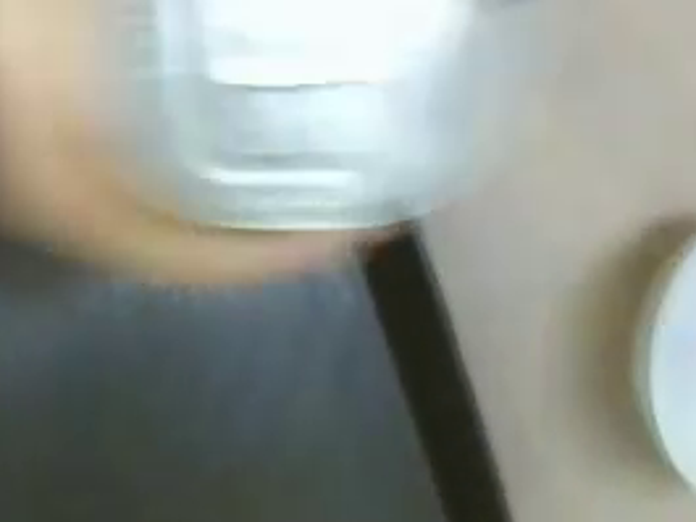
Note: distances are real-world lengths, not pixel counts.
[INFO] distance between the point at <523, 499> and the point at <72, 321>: 184 mm
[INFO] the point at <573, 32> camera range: 356 mm
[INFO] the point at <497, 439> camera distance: 356 mm
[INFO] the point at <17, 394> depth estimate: 313 mm
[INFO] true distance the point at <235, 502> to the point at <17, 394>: 87 mm
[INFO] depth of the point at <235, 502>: 331 mm
